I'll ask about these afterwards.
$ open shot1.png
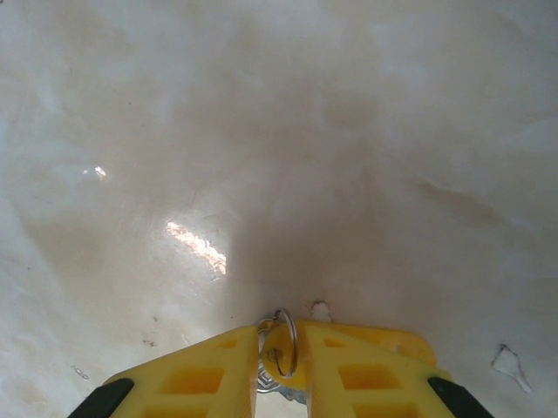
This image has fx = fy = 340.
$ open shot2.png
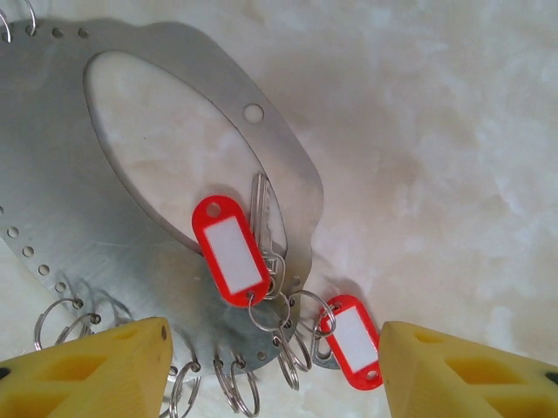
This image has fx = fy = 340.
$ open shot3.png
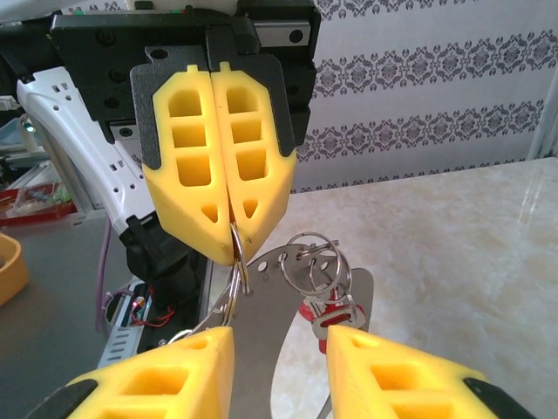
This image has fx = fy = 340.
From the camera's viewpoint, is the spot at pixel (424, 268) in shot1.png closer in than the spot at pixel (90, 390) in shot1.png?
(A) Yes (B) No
(A) Yes
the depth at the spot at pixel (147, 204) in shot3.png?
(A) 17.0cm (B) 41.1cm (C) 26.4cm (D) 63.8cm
(B) 41.1cm
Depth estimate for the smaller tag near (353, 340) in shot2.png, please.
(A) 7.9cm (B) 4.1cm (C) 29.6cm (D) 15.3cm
(D) 15.3cm
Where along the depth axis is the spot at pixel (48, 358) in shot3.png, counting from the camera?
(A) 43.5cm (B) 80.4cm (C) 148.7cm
(A) 43.5cm
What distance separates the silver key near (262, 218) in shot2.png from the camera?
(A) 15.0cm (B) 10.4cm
(A) 15.0cm
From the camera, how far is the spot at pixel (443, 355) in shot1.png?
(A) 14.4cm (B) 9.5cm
(B) 9.5cm
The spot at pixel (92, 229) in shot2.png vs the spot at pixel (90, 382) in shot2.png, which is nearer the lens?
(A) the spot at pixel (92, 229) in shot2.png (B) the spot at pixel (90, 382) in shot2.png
(B) the spot at pixel (90, 382) in shot2.png
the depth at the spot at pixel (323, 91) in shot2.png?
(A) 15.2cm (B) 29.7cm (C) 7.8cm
(A) 15.2cm
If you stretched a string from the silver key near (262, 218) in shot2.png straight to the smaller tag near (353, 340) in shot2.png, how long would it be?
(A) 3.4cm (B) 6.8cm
(B) 6.8cm
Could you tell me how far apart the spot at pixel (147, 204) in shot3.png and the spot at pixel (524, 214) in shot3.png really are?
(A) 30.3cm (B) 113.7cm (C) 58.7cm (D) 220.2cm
(C) 58.7cm
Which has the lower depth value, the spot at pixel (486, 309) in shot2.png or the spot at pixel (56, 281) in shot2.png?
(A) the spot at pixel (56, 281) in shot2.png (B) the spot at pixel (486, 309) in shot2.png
(A) the spot at pixel (56, 281) in shot2.png
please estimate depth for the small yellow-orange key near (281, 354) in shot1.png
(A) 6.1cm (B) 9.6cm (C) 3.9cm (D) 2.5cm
(B) 9.6cm
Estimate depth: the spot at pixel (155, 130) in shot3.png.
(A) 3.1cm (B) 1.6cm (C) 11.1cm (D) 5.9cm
(C) 11.1cm
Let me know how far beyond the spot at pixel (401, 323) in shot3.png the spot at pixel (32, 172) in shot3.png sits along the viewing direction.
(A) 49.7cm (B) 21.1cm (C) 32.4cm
(A) 49.7cm
